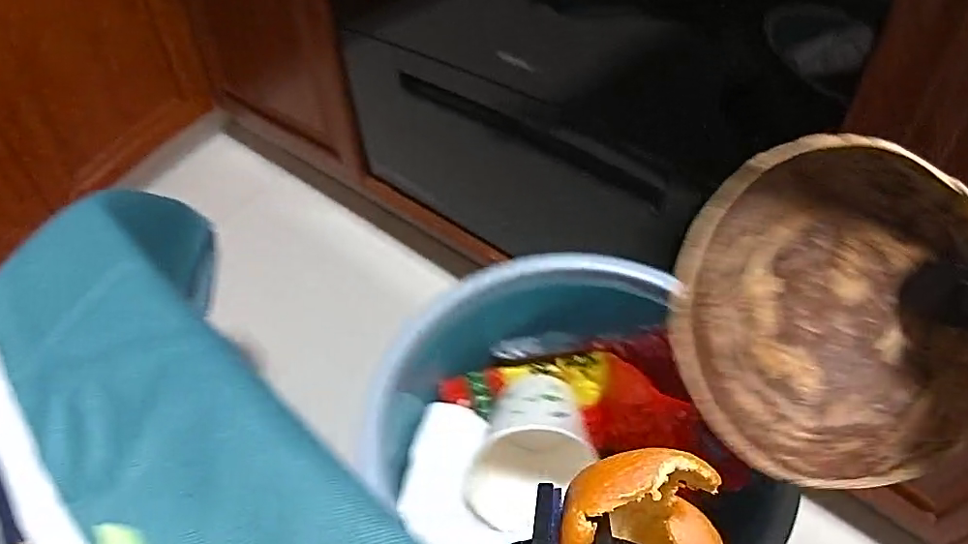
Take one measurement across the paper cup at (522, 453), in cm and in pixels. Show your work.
Physical size ≈ 8.7 cm
Edges: (471, 509), (574, 398)
Size in the image = √((574 - 471)² + (509 - 398)²) = 151 px
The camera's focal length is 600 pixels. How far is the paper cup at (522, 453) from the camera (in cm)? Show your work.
Distance from the camera = focal length · physical size / size in the image = 600 · 8.7 / 151 = 34.6 cm
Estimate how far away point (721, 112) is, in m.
0.43
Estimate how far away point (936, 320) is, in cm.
15.3
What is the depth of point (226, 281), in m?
0.90
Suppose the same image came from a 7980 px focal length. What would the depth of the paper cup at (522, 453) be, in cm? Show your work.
Distance from the camera = focal length · physical size / size in the image = 7980 · 8.7 / 151 = 459.8 cm
